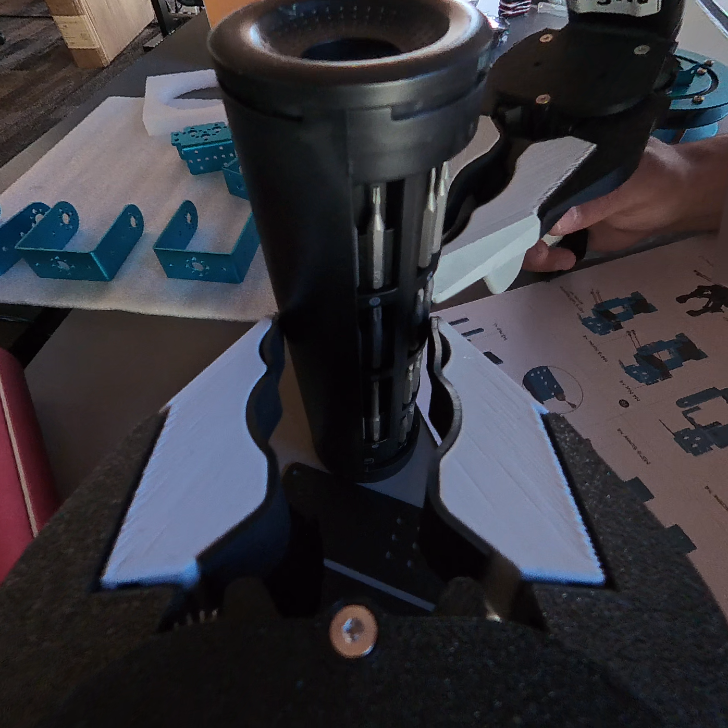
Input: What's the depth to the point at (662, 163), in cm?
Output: About 23.7 cm.
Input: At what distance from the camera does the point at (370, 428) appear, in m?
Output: About 0.165 m.
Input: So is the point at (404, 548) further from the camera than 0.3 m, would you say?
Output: No.
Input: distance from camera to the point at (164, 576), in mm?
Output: About 61 mm.
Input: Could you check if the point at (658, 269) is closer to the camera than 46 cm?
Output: Yes.
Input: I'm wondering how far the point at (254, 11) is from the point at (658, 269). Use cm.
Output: About 31.2 cm.
